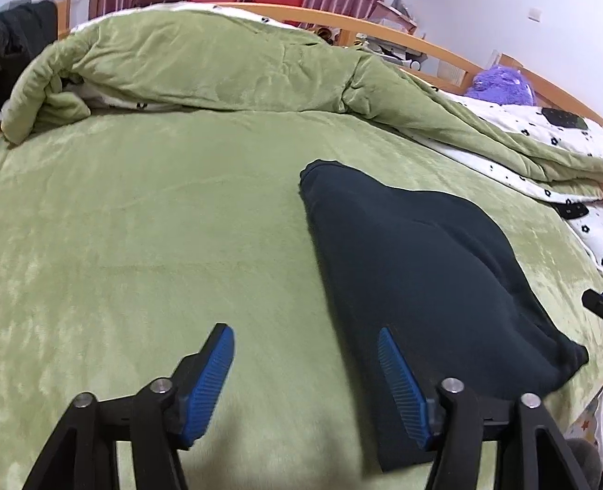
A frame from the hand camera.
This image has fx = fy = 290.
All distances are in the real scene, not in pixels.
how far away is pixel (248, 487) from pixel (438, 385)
16.9 cm

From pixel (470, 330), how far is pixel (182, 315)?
24.3 cm

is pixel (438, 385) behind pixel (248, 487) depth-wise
no

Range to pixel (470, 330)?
18.7 cm

